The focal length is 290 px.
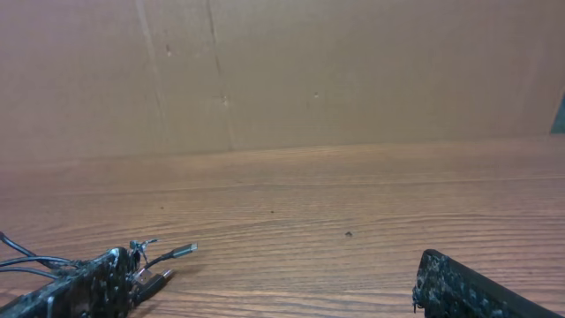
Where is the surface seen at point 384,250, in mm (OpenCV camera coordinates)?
(123, 110, 337)

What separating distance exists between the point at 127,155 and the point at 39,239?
0.293 meters

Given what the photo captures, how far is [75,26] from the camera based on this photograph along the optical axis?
0.568 meters

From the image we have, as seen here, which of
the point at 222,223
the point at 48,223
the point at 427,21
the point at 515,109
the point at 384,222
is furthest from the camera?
the point at 515,109

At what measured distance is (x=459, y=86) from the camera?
1.813ft

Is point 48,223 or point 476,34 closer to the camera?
point 48,223

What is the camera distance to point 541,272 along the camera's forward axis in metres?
0.289

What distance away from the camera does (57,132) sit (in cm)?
67.6

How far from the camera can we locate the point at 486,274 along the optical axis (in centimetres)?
29.3

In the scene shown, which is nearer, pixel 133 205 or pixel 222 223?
pixel 222 223

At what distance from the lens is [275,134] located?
0.630 meters

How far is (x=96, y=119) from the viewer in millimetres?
652

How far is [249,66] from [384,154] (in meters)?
0.320

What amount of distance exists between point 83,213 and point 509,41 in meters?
0.805

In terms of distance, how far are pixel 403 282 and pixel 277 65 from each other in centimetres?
43.4

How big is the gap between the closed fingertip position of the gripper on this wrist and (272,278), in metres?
0.242

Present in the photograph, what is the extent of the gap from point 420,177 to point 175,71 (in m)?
0.511

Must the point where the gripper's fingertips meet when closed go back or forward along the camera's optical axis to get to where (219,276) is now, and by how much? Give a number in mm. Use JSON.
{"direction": "forward", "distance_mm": 232}

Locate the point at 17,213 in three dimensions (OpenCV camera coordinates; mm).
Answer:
(-461, 97, 497)

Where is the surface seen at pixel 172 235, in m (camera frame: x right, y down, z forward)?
(-0.151, 0.109, 0.400)

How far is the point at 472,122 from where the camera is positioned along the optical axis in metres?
0.581

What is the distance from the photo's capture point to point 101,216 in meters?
0.459

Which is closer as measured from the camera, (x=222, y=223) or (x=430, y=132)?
(x=222, y=223)

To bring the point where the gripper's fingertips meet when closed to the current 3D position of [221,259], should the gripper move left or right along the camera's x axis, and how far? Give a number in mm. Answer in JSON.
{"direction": "left", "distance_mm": 72}

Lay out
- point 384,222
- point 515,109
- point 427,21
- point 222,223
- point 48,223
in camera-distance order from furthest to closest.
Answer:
1. point 515,109
2. point 427,21
3. point 48,223
4. point 222,223
5. point 384,222

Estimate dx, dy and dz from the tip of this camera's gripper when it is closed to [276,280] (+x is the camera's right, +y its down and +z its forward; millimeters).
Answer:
(-4, 99, 218)

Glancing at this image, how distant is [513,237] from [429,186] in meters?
0.129
